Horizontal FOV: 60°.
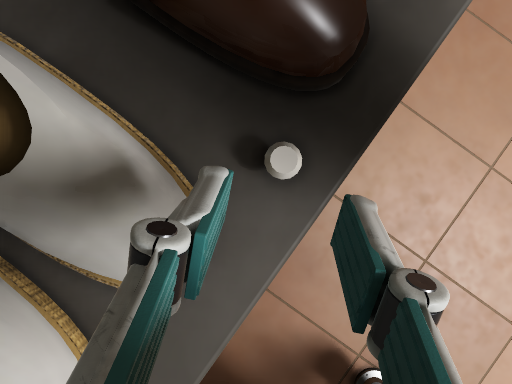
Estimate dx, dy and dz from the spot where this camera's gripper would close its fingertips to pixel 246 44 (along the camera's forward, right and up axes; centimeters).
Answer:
(6.6, -1.5, 9.2)

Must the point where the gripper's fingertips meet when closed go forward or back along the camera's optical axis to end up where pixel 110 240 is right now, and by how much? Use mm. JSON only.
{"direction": "forward", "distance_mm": 64}

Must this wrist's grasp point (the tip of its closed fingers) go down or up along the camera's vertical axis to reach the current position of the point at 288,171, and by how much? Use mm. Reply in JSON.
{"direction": "up", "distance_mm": 25}

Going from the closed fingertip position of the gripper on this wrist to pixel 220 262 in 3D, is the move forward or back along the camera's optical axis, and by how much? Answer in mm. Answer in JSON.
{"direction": "forward", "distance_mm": 106}

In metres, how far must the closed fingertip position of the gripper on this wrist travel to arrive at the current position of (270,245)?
0.108

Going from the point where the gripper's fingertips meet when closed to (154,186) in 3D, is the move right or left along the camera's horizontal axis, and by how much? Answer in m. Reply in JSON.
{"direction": "left", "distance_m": 0.065}

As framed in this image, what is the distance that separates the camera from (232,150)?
278mm

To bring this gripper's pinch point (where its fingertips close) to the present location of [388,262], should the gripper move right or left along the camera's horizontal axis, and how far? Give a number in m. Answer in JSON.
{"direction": "right", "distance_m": 0.031}

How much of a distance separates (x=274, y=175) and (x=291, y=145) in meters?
0.020

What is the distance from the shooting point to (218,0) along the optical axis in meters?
0.223

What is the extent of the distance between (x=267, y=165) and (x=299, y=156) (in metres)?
0.019

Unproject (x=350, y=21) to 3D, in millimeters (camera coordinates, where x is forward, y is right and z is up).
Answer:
(235, 50, 90)

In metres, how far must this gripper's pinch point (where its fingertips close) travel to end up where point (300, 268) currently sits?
1.010

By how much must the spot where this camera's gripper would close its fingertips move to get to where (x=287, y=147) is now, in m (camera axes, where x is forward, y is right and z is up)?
(0.085, 0.008, 0.039)

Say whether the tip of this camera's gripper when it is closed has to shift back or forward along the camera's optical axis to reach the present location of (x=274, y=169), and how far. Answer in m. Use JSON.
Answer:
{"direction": "forward", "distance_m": 0.085}

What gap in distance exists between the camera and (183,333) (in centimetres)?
27.7

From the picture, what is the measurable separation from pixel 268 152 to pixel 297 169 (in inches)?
0.77

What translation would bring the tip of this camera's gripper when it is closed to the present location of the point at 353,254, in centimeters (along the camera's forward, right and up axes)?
(-1.8, 2.3, -0.8)

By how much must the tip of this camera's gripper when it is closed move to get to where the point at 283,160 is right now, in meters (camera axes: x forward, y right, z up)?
(0.085, 0.005, 0.032)

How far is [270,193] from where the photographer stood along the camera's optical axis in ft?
0.914
